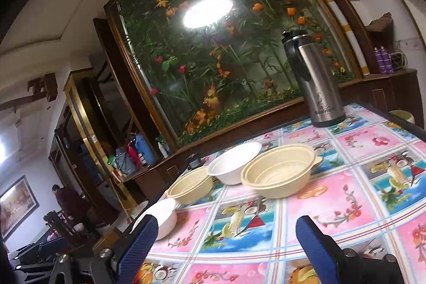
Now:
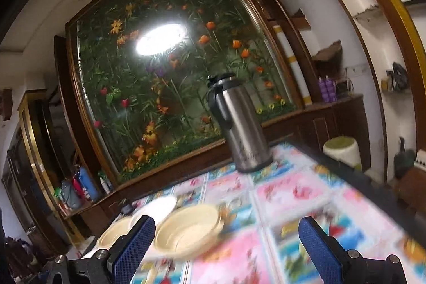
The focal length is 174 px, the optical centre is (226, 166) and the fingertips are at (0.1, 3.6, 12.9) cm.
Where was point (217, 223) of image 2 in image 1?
[313, 159]
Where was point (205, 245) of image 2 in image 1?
[301, 181]
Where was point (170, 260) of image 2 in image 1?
[259, 201]
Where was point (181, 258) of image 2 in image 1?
[273, 197]
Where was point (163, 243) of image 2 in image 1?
[254, 182]
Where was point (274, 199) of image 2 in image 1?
[356, 146]
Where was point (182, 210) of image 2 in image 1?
[271, 151]
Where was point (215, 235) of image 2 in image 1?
[309, 173]
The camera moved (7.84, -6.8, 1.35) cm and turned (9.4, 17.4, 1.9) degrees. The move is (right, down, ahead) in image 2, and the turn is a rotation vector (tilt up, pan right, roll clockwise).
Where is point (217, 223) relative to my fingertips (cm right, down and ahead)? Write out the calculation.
In image 1: (313, 159)
Lens distortion: too large to triangulate
Depth ≈ 28.3 cm
Right of the camera ≈ -1.5 cm
Down from the camera ≈ 9.6 cm
From the fingertips = (right, down, depth) − fingertips = (-1.5, 9.6, 28.3) − (0.1, 3.6, 12.9) = (-1.6, 6.0, 15.4) cm
Between the fingers? no
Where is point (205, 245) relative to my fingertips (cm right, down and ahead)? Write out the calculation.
In image 1: (301, 181)
Lens distortion: too large to triangulate
Depth ≈ 26.8 cm
Right of the camera ≈ -3.4 cm
Down from the camera ≈ 13.0 cm
From the fingertips = (right, down, depth) − fingertips = (-3.4, 13.0, 26.8) − (0.1, 3.6, 12.9) = (-3.5, 9.4, 13.9) cm
Between the fingers? no
